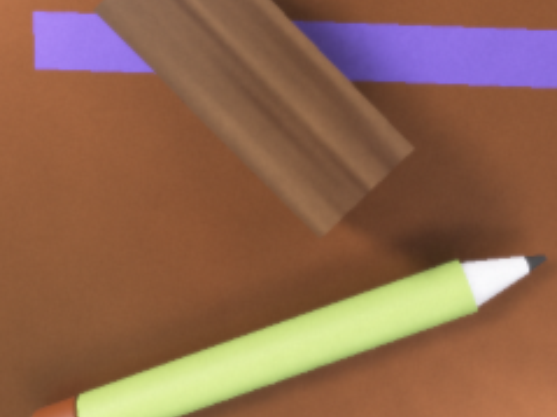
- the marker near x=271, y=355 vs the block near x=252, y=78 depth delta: 1.2 in
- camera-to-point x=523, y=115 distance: 7.1 in
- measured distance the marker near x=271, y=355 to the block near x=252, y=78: 2.4 in
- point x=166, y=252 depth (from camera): 7.3 in
